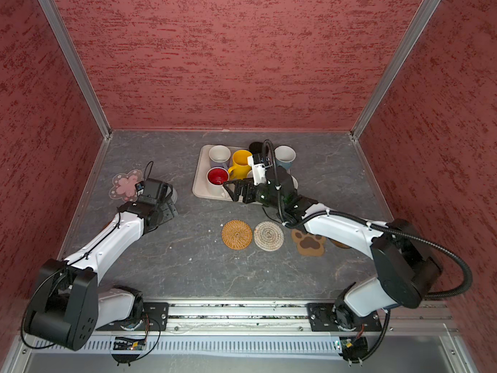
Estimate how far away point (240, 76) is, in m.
1.034
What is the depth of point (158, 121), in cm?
123.5
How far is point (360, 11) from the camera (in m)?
0.850
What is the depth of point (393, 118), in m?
1.018
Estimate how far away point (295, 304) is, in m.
0.793
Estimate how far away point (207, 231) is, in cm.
93.1
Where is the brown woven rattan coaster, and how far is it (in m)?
(237, 234), 0.918 m
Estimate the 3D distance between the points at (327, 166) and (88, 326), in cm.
98.9
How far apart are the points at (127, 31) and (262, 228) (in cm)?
83.3
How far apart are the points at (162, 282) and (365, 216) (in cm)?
75.9
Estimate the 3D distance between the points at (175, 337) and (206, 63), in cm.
89.9
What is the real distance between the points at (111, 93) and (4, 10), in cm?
45.6
